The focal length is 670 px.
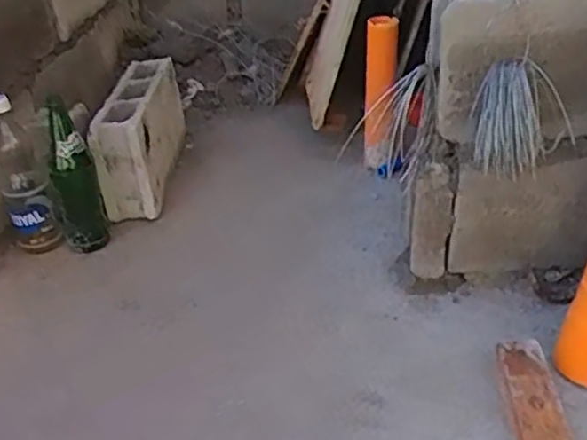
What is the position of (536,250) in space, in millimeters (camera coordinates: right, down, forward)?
(367, 46, 1019)

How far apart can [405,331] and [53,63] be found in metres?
1.160

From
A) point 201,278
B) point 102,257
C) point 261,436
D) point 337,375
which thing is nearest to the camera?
point 261,436

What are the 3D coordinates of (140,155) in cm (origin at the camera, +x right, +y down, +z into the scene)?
(-29.5, -12.4, 127.5)

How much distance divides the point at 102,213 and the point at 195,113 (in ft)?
1.824

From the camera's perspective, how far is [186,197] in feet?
4.646

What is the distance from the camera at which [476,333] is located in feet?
3.211

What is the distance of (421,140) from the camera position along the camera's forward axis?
3.217 ft

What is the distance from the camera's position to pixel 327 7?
5.672 ft

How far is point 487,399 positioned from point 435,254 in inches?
9.54

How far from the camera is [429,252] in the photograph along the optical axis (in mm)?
1026

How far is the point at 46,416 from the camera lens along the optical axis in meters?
0.916

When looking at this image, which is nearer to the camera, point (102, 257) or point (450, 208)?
point (450, 208)

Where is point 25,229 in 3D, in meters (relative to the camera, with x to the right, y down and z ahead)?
(-0.501, 0.017, 1.224)

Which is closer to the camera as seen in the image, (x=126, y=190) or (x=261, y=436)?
(x=261, y=436)

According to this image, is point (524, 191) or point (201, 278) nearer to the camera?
point (524, 191)

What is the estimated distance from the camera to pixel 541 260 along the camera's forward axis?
40.49 inches

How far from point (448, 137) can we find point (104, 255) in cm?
64.9

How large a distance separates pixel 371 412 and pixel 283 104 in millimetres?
1193

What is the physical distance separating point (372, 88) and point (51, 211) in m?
0.698

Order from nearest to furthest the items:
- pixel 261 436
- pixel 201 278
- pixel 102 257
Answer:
pixel 261 436 → pixel 201 278 → pixel 102 257

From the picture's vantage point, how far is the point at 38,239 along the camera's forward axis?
123.3 centimetres

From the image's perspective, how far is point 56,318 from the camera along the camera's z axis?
3.578 feet
